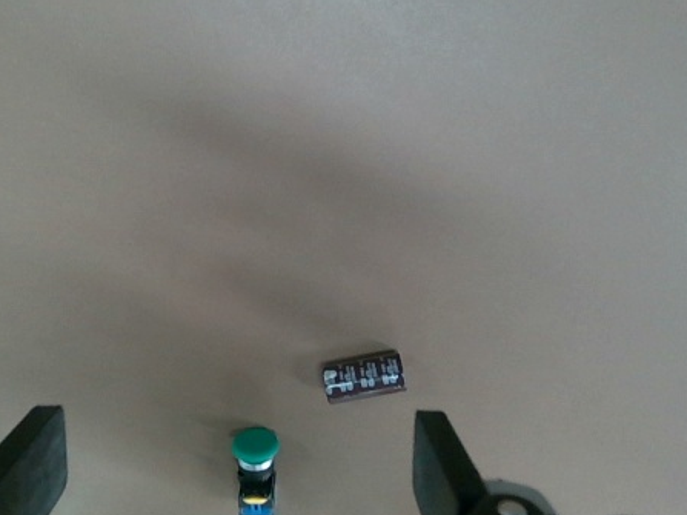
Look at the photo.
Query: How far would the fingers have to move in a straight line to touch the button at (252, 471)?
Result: about 34.0 cm
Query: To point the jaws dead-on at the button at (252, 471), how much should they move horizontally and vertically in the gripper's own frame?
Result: 1.2 cm left, then 18.2 cm down
